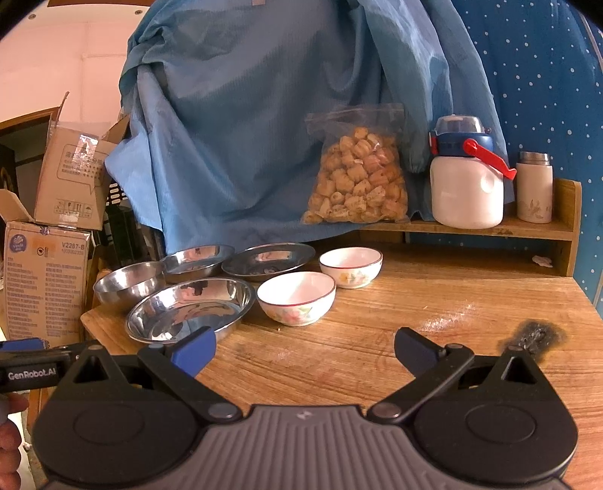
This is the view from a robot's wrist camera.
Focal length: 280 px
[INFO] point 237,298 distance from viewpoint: 33 centimetres
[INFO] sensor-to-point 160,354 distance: 8 centimetres
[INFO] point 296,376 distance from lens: 22 centimetres
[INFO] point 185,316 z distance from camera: 33 centimetres
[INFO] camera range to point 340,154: 41 centimetres
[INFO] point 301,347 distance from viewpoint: 26 centimetres
